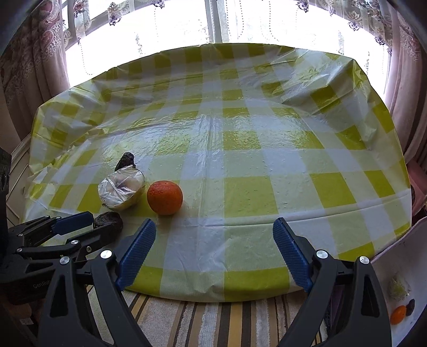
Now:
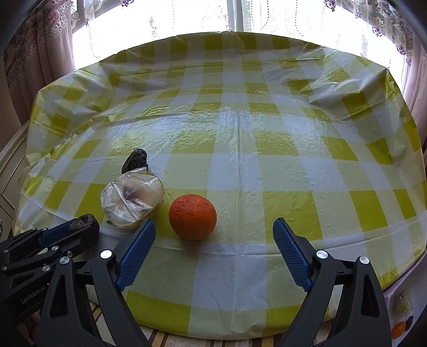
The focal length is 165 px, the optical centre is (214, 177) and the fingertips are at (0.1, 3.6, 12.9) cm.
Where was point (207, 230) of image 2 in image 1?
[174, 204]
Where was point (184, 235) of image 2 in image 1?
[157, 210]
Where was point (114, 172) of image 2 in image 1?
[108, 173]
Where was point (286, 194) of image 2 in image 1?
[245, 179]
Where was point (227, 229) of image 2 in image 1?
[193, 207]
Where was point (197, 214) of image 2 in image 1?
[165, 191]
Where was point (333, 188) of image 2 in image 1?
[292, 172]
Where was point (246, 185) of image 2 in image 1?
[211, 174]
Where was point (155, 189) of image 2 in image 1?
[138, 179]
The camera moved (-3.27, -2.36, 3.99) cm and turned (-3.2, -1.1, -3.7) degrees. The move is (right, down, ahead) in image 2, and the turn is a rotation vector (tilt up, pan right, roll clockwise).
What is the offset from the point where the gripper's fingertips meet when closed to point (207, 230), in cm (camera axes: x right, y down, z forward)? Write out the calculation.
Match in image 1: (174, 204)
Lens distortion: small
With the camera's turn undone = (174, 204) rotated by (3.2, 1.1, 3.7) degrees = (176, 192)
Shift in y = 192 − 230 = -38 px
Pixels from centre = 192 − 177 = 15 px
Depth = (focal length × move down − pixels from centre × move ahead) ÷ shift = (165 × (-2.36) − 15 × 3.99) ÷ (-38) = (-389.4 − 59.85) ÷ (-38) = -449.25 ÷ (-38) = 11.8 cm
Right of the camera ≈ -0.5 cm
Down from the camera ≈ 4.0 cm
From the fingertips = (right, down, depth) − fingertips = (-0.5, 4.0, 11.8) − (0.1, 3.6, 12.9) = (-0.6, 0.4, -1.1) cm
Between the fingers? yes
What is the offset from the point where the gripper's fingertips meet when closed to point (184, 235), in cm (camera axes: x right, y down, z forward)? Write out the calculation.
Match in image 1: (157, 210)
Lens distortion: small
With the camera's turn undone = (157, 210) rotated by (3.2, 1.1, 3.7) degrees = (159, 197)
Shift in y = 197 − 235 = -38 px
Pixels from centre = 197 − 177 = 20 px
Depth = (focal length × move down − pixels from centre × move ahead) ÷ shift = (165 × (-2.36) − 20 × 3.99) ÷ (-38) = (-389.4 − 79.8) ÷ (-38) = -469.2 ÷ (-38) = 12.3 cm
Right of the camera ≈ -2.4 cm
Down from the camera ≈ 4.6 cm
From the fingertips = (right, down, depth) − fingertips = (-2.4, 4.6, 12.3) − (0.1, 3.6, 12.9) = (-2.5, 1.0, -0.6) cm
Between the fingers? maybe
